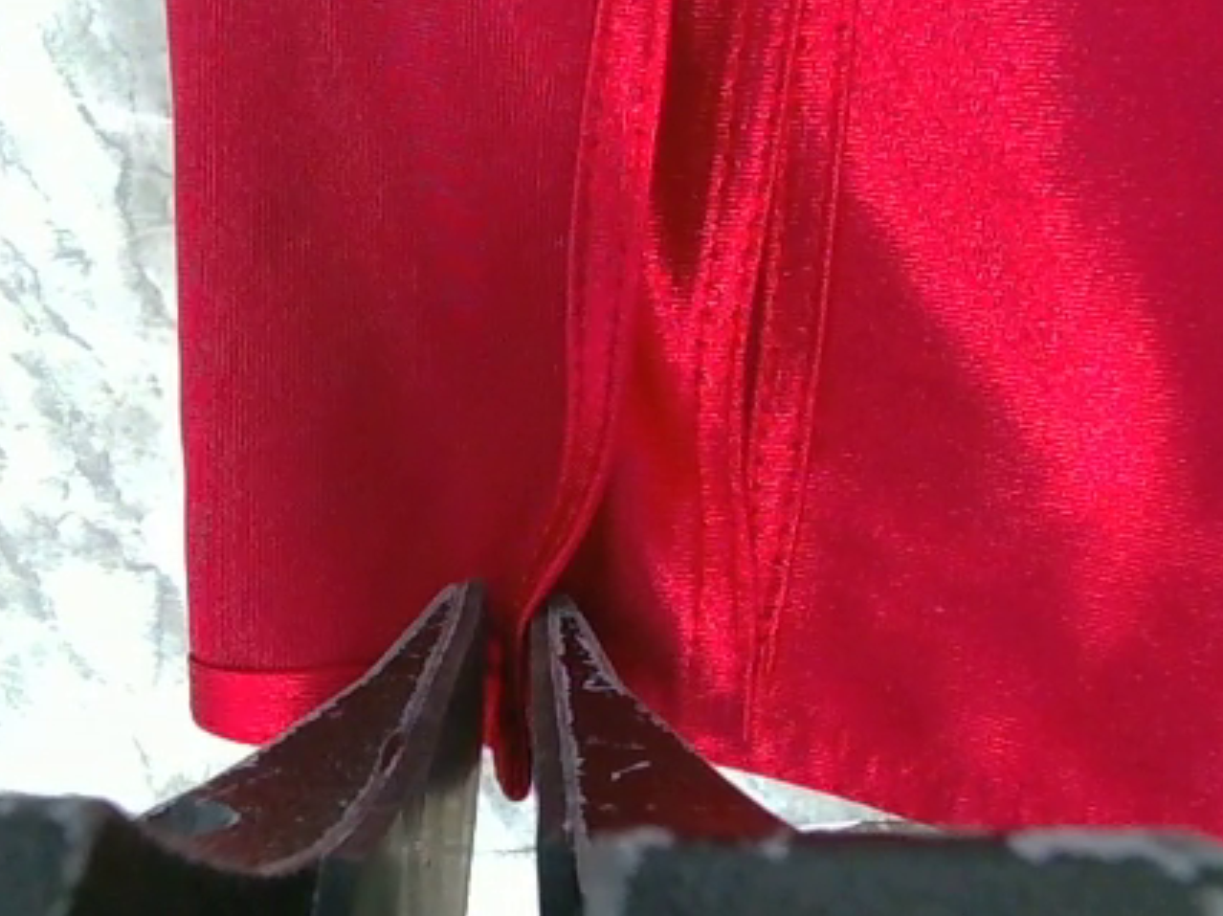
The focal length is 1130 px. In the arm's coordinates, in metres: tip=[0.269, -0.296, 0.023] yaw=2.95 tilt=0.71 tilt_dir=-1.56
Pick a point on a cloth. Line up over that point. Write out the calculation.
Cloth: pixel (859, 236)
Where the gripper would land: (508, 620)
Offset right in the picture ≈ 0.042 m
Offset up in the picture ≈ 0.050 m
Picture right, in the arm's axes = (cos(yaw), sin(yaw)) = (cos(2.95), sin(2.95)) = (-0.982, 0.190)
Picture up, in the arm's axes = (-sin(yaw), cos(yaw)) = (-0.190, -0.982)
Move = offset right · picture right + offset up · picture up = 0.042 · (-0.982, 0.190) + 0.050 · (-0.190, -0.982) = (-0.051, -0.041) m
Target = tip + move = (0.269, -0.296) + (-0.051, -0.041) = (0.218, -0.337) m
Distance to move = √((-0.051)² + (-0.041)²) = 0.065 m
Lined up already (within 0.02 m)? 0.065 ≥ 0.02, so no
